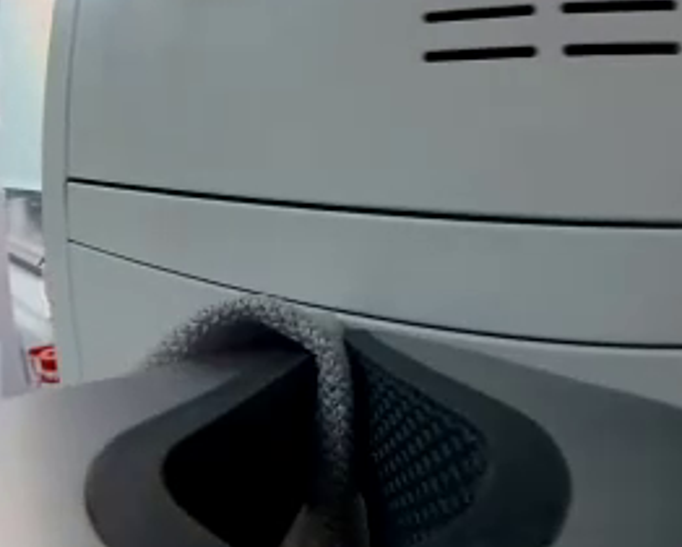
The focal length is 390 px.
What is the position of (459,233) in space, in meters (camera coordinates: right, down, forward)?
(0.030, -0.009, 0.100)

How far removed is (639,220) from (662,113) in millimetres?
26

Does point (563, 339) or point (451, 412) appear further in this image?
point (563, 339)

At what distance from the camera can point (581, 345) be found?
0.10 meters

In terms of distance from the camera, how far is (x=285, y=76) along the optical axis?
10.7cm

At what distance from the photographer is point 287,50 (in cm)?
10.4

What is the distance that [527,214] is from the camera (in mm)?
92

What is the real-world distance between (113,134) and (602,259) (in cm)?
18.0

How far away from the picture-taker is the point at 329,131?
0.350 feet

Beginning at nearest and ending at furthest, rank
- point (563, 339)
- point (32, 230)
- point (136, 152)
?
point (563, 339) → point (136, 152) → point (32, 230)

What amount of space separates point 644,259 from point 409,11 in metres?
0.09

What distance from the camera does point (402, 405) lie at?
0.09m

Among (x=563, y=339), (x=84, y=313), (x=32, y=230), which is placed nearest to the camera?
(x=563, y=339)

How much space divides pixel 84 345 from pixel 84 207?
74 millimetres

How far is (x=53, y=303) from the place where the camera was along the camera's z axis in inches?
7.93

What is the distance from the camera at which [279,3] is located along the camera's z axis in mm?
101

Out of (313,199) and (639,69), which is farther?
(313,199)

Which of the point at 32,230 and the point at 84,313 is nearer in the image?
the point at 84,313

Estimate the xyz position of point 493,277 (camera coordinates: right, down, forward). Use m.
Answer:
(0.039, 0.002, 0.100)

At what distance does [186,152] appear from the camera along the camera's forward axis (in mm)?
131

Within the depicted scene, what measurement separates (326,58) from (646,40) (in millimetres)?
86

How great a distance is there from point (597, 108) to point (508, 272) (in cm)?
4.6

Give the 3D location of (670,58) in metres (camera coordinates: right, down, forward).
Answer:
(0.079, -0.044, 0.066)
